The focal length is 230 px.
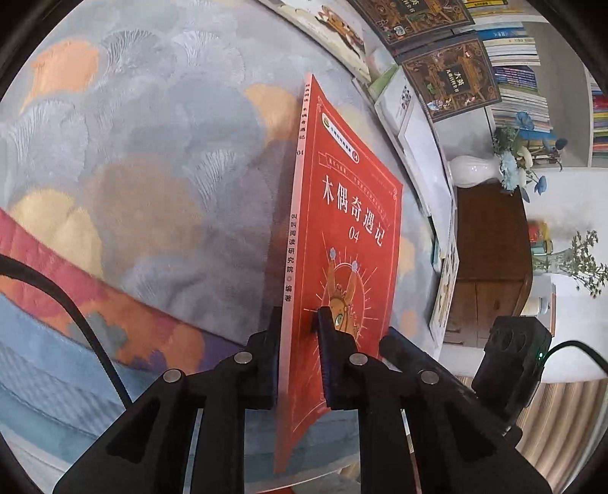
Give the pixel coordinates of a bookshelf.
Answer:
(521, 57)

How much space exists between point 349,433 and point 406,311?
0.15 m

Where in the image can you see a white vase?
(475, 171)

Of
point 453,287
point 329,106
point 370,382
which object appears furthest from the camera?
point 453,287

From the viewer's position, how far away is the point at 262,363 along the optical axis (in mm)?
84

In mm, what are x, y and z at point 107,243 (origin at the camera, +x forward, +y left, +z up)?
(69, 76, 4)

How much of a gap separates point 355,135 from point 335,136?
0.03 m

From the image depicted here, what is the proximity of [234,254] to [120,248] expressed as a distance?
5.4 centimetres

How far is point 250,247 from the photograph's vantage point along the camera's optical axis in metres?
0.12

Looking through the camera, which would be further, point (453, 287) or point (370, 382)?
point (453, 287)

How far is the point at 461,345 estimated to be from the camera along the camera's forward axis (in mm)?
1259

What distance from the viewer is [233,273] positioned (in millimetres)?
108

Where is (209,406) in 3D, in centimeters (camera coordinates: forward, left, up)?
(5.5, 2.7, -4.6)

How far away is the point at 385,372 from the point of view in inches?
2.79

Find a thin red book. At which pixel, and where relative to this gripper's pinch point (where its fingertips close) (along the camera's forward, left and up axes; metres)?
(353, 228), offset (0.030, -0.037, 0.052)

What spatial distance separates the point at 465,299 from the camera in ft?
1.96

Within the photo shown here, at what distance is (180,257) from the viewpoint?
91 millimetres

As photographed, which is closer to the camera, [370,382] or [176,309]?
[370,382]

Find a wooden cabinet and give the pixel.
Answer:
(490, 243)

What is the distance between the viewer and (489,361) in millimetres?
160

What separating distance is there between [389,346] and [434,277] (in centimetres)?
18.4
